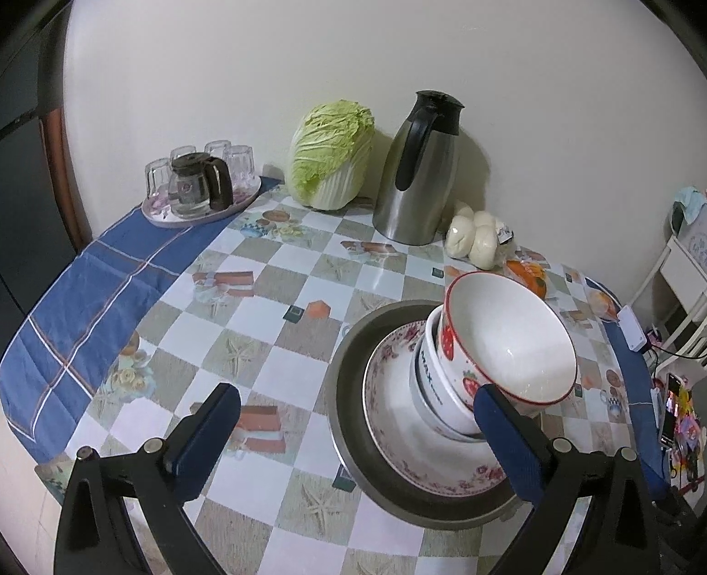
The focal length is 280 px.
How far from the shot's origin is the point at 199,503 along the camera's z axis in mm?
164

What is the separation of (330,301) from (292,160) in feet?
0.876

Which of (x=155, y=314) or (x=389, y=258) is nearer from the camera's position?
(x=155, y=314)

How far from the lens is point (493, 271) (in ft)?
1.600

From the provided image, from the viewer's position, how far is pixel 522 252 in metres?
0.560

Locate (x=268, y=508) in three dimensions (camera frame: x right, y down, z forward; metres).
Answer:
(-0.075, 0.189, 0.178)

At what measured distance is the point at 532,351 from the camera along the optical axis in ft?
0.619

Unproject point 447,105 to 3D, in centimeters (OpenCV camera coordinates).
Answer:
(14.2, -28.0, 34.5)

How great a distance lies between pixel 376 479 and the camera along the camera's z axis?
16.6 centimetres

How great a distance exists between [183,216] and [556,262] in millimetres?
838

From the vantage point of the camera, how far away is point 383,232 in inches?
19.92

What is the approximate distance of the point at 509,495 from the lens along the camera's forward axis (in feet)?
0.537

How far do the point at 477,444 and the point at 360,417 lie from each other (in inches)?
5.05

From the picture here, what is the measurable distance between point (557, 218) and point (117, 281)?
2.868 feet

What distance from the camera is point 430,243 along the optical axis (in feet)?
1.701

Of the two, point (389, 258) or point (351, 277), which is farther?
point (389, 258)

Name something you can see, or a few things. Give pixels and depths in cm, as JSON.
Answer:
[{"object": "floral plate", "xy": [393, 403], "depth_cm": 23.6}, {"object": "white bowl", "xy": [429, 388], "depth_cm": 18.5}, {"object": "steel basin", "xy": [352, 394], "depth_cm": 21.4}, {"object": "counter", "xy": [274, 312], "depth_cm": 33.7}, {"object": "strawberry bowl", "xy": [507, 339], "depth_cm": 20.5}]
